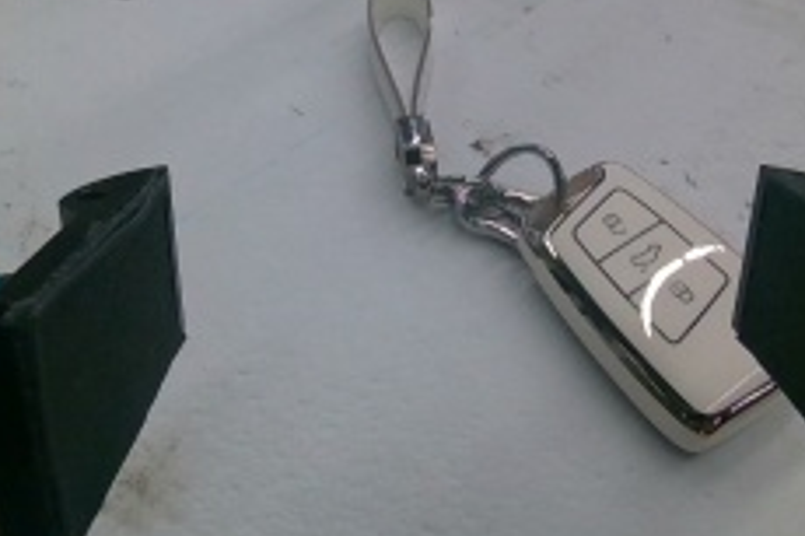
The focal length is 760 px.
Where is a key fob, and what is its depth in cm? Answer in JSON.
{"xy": [635, 271], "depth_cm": 16.3}
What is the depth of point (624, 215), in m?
0.174
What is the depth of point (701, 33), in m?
0.255
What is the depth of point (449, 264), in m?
0.186
